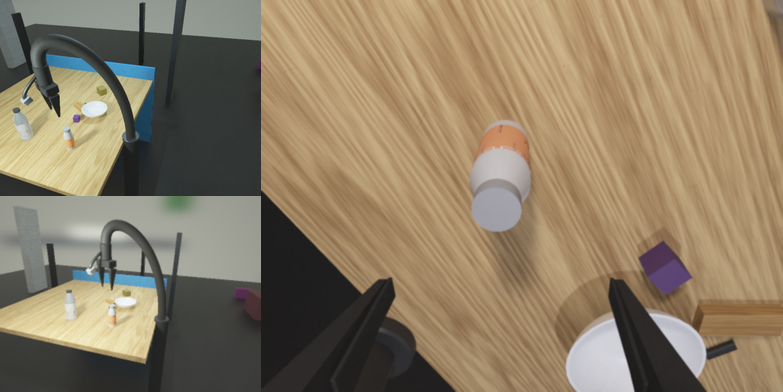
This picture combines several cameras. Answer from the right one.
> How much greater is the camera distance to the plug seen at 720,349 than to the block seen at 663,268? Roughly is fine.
0.09 m.
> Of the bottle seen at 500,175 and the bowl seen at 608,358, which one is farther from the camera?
The bowl.
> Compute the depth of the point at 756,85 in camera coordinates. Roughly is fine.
0.30 m.
